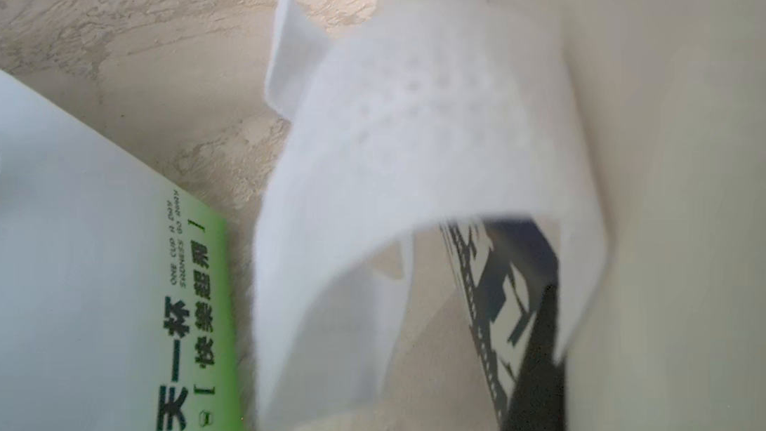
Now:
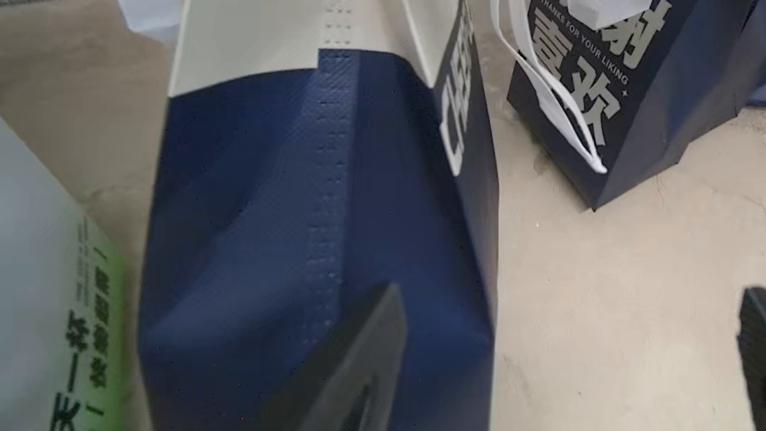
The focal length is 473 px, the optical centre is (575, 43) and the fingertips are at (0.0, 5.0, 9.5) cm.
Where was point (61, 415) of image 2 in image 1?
[168, 408]
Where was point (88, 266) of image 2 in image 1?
[183, 243]
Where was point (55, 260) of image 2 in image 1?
[146, 244]
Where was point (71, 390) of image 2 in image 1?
[176, 379]
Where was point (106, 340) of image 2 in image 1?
[210, 314]
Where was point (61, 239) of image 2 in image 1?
[151, 220]
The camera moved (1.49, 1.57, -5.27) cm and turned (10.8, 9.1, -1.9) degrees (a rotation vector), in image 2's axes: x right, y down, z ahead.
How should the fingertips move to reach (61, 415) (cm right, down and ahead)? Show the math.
Match in image 1: (168, 408)
Lens distortion: small
With the camera's turn undone = (168, 408) rotated by (-10.8, -9.1, 1.9) degrees = (-125, 659)
Parallax in y = 659 − 415 = 244 px
Pixels from centre = 659 − 43 = 616 px
Depth = (focal length × move down − pixels from centre × move ahead) / parallax = (473 × 1.57 − 616 × (-5.27)) / 244 = (742.61 − (-3246.32)) / 244 = 3988.93 / 244 = 16.3 cm
Right of the camera ≈ -17.8 cm
Down from the camera ≈ 12.1 cm
Offset = (right, down, depth) − fingertips = (-17.8, 12.1, 16.3) − (0.0, 5.0, 9.5) = (-17.8, 7.1, 6.8) cm
Between the fingers? no
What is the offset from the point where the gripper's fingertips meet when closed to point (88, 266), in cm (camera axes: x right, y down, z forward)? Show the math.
Match in image 1: (183, 243)
Lens distortion: small
With the camera's turn undone = (183, 243) rotated by (-10.8, -9.1, 1.9) degrees = (-37, 390)
Parallax in x = -37 − 88 = -125 px
Pixels from centre = -37 − 575 = -612 px
Depth = (focal length × move right − pixels from centre × move ahead) / parallax = (473 × 1.49 − (-612) × (-5.27)) / (-125) = (704.77 − 3225.24) / (-125) = -2520.47 / (-125) = 20.2 cm
Right of the camera ≈ -20.9 cm
Down from the camera ≈ 9.0 cm
Offset = (right, down, depth) − fingertips = (-20.9, 9.0, 20.2) − (0.0, 5.0, 9.5) = (-20.9, 4.0, 10.7) cm
Between the fingers? no
